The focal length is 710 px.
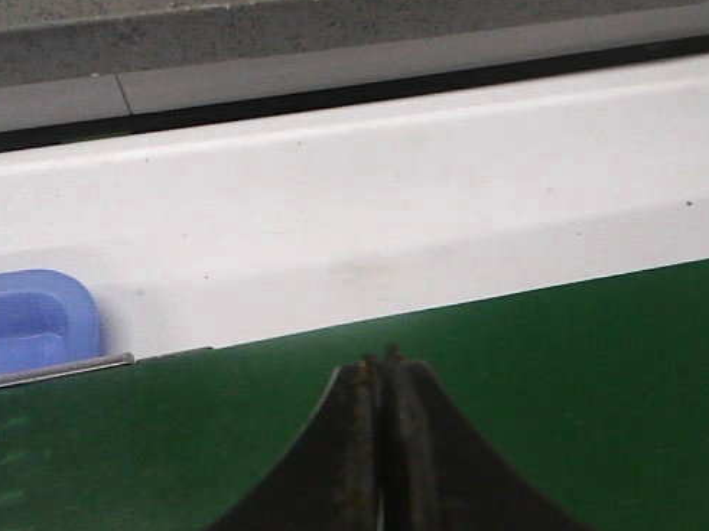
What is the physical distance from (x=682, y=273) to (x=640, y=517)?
115 millimetres

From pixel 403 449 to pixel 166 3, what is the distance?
1.146 feet

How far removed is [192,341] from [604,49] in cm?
33.8

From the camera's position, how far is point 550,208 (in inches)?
16.57

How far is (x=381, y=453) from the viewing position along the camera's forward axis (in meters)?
0.109

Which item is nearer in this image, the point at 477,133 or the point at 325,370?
the point at 325,370

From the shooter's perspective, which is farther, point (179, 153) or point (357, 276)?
point (179, 153)

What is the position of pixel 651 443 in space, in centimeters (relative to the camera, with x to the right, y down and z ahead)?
(12.2, 7.3, 28.9)

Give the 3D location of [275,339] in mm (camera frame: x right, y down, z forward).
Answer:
(-35, 32, 311)

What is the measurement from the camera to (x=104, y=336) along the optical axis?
382 millimetres

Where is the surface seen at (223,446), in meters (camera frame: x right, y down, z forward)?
(-0.053, 0.073, 0.290)

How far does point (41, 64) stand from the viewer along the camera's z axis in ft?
1.286

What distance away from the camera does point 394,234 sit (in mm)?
415

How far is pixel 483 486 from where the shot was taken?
0.255 feet

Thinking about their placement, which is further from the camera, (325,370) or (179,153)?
(179,153)

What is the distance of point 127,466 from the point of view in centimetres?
28.6

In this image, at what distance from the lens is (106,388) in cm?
30.1

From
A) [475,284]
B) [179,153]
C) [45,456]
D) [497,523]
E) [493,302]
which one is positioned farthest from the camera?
[179,153]

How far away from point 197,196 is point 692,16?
1.151 feet

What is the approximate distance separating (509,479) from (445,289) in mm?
317

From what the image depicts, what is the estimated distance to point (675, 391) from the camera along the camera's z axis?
0.299 metres

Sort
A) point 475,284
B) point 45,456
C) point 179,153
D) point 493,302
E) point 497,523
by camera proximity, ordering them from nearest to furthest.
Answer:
point 497,523 < point 45,456 < point 493,302 < point 475,284 < point 179,153

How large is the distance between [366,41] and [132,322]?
0.688 ft
